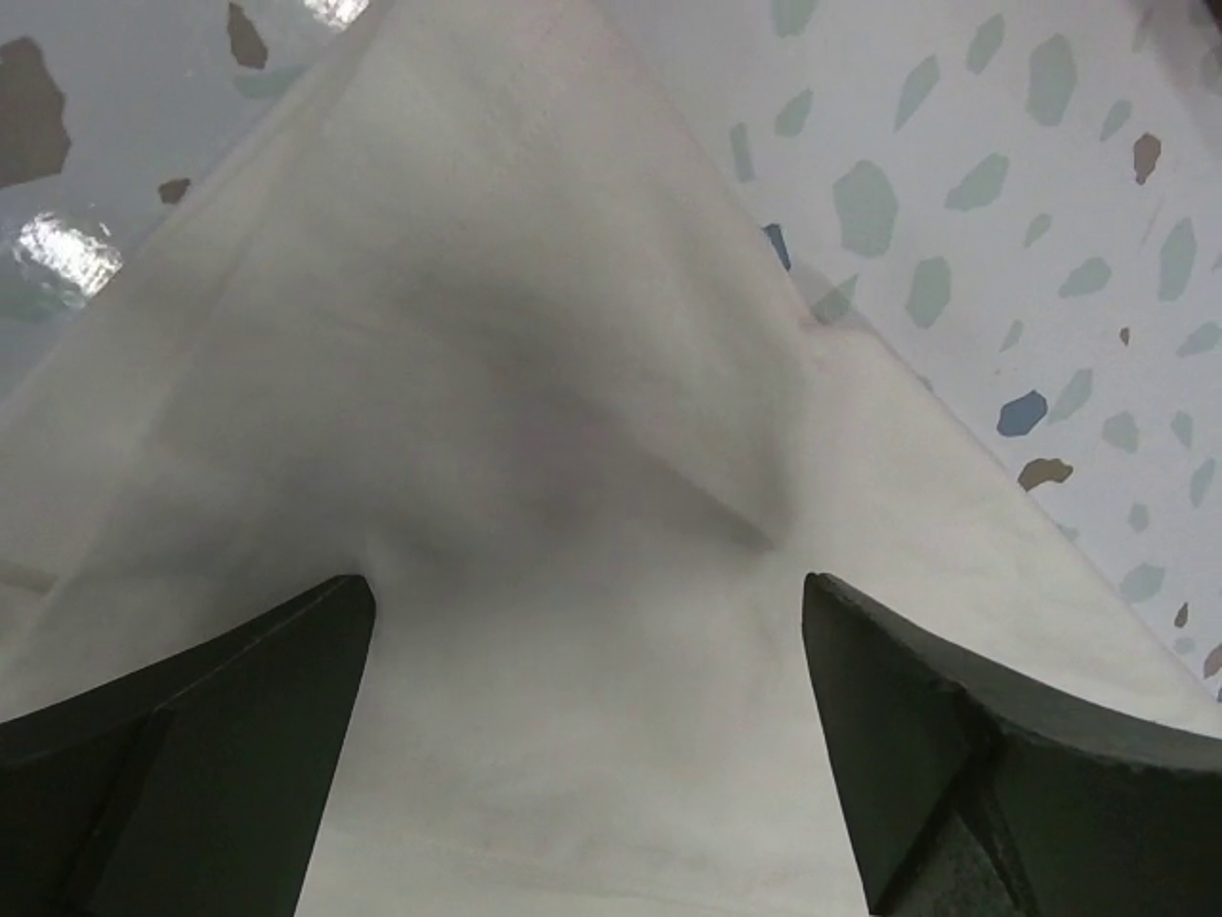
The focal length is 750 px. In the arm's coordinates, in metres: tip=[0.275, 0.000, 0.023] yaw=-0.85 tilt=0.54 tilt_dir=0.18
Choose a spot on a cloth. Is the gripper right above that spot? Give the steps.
Cloth: at (468, 348)
Spot straight below the gripper: (563, 551)
Offset right in the image ≈ -0.017 m
Offset up in the image ≈ 0.046 m
Image right, in the arm's axes = (cos(yaw), sin(yaw)) = (cos(-0.85), sin(-0.85)) = (0.660, -0.751)
Image up, in the arm's axes = (-sin(yaw), cos(yaw)) = (0.751, 0.660)
Move = offset right × image right + offset up × image up = -0.017 × (0.660, -0.751) + 0.046 × (0.751, 0.660) = (0.023, 0.043) m
Goal = tip + move = (0.275, 0.000) + (0.023, 0.043) = (0.298, 0.043) m
Length of the move = √(0.023² + 0.043²) = 0.049 m
Lined up (within 0.02 m)? 0.049 ≥ 0.02, so no
